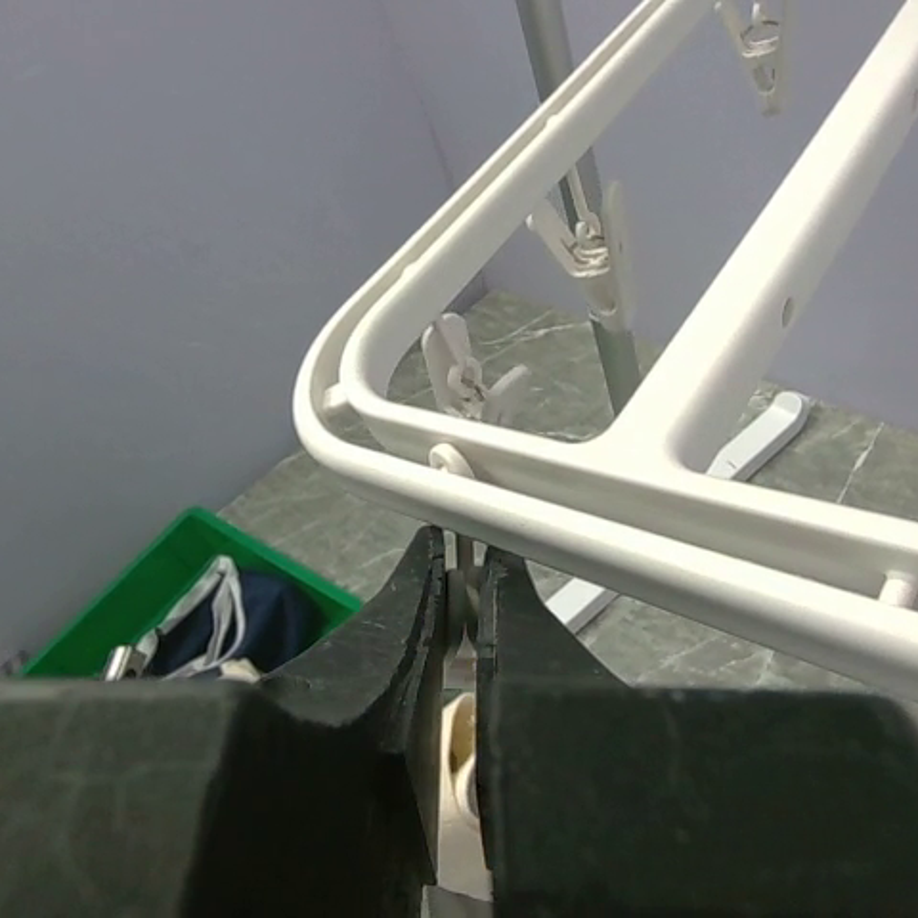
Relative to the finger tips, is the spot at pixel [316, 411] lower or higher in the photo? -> In the photo, the spot at pixel [316, 411] appears higher than the finger tips.
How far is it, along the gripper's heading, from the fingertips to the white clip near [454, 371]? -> 1.8 in along the approach axis.
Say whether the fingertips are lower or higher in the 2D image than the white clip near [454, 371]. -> In the 2D image, the fingertips appear lower than the white clip near [454, 371].
